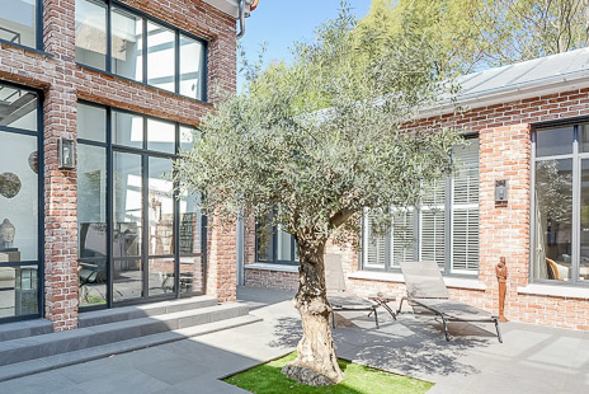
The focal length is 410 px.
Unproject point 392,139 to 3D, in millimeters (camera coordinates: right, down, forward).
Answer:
(842, -496, 3891)

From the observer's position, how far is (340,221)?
3.96 metres

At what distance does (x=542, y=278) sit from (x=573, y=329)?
0.89 metres

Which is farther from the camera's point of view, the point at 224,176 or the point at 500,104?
the point at 500,104

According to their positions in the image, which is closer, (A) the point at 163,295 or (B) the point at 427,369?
(B) the point at 427,369

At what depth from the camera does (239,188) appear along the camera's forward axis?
3738 mm

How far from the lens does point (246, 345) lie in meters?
5.33

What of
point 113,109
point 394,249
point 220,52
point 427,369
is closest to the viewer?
point 427,369

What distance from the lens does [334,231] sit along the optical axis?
12.5ft

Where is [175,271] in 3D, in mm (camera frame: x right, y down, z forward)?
(-1942, 1216, 6431)

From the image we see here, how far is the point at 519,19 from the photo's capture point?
1460 centimetres

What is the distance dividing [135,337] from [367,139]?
12.7ft

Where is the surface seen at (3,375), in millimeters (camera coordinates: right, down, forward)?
(-2946, 1806, 3639)

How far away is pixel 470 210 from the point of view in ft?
26.3

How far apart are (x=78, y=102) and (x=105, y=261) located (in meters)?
2.23

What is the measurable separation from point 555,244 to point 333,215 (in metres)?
5.22

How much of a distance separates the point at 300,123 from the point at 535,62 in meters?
6.23

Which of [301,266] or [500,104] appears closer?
[301,266]

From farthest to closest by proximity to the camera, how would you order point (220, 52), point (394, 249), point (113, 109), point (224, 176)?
point (394, 249) → point (220, 52) → point (113, 109) → point (224, 176)

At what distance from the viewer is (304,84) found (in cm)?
406

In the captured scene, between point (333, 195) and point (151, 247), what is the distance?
12.0 ft

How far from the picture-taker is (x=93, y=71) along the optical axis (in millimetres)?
5310

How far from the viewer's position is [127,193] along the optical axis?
19.2 ft
